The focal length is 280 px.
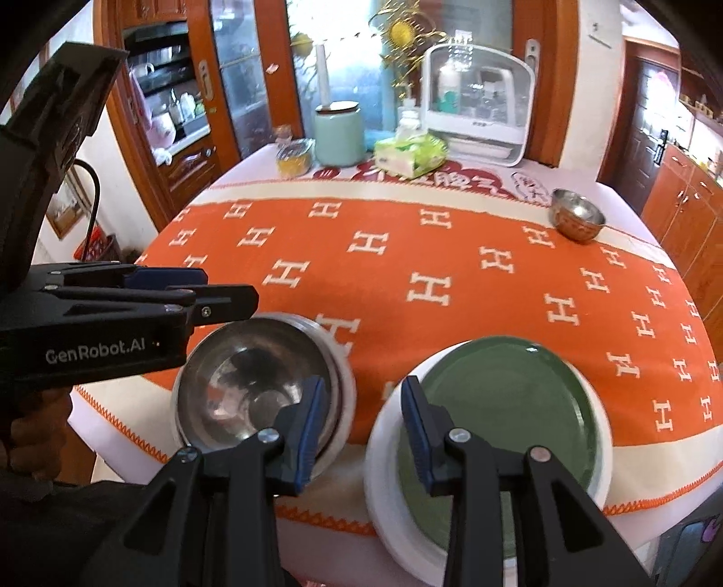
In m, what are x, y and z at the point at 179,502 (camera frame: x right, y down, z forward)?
(-0.046, 0.048, 0.045)

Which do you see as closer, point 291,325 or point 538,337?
point 291,325

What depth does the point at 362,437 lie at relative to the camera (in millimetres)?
208

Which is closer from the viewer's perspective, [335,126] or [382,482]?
[382,482]

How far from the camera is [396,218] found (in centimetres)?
39.5

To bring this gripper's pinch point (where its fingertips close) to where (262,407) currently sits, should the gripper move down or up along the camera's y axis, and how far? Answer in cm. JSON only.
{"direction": "down", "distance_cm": 4.4}

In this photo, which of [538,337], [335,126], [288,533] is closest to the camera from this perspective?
[288,533]

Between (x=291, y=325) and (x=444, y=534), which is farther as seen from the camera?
(x=291, y=325)

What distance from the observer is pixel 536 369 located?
19.2 centimetres

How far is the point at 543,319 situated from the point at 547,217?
0.258 meters

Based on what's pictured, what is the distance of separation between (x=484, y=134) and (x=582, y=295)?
42.1 centimetres

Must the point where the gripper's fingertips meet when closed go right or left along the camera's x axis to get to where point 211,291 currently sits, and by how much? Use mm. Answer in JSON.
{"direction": "left", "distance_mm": 71}

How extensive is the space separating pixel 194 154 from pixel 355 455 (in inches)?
66.21

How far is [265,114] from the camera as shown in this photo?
0.695m

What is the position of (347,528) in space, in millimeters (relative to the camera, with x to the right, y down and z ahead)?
(-12, 164, 160)

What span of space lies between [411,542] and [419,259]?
30.0 cm

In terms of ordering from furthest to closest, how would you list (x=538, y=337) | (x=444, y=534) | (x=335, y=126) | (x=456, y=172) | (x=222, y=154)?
(x=222, y=154)
(x=456, y=172)
(x=335, y=126)
(x=538, y=337)
(x=444, y=534)

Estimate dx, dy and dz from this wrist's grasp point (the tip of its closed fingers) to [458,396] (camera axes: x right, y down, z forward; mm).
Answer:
(68, 25, 55)

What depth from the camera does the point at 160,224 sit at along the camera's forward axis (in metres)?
1.044

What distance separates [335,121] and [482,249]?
0.380m

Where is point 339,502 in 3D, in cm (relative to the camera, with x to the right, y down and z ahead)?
(-1.8, 14.7, 17.5)

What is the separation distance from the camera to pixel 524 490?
5.7cm

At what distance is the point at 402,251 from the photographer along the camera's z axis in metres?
0.347

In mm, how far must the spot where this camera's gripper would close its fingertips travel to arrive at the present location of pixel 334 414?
56

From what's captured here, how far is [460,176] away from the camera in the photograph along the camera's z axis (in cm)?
49.6

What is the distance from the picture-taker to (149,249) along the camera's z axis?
412mm

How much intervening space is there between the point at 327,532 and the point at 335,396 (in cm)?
11.4
